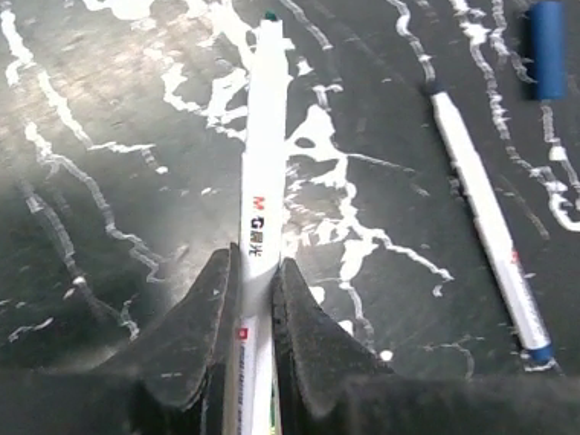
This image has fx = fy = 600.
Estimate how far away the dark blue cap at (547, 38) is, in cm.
25.7
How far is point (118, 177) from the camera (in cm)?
20.9
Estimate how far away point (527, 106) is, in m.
0.266
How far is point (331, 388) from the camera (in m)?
0.073
